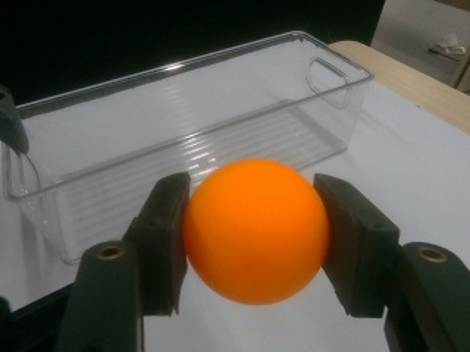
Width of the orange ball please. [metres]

0.036

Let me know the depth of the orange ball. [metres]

0.071

